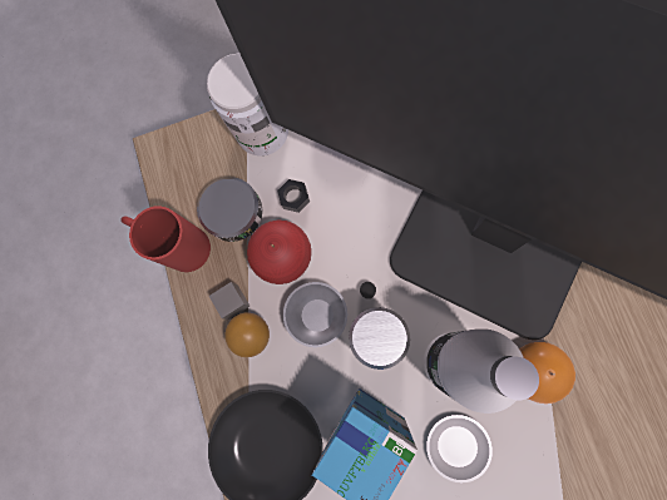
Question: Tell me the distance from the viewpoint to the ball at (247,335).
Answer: 25.2 inches

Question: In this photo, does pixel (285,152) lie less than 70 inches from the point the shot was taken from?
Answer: yes

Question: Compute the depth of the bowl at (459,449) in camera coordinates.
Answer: 25.6 inches

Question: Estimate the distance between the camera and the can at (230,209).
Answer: 27.3 inches

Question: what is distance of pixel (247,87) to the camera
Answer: 23.4 inches

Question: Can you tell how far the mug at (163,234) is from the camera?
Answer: 27.7 inches

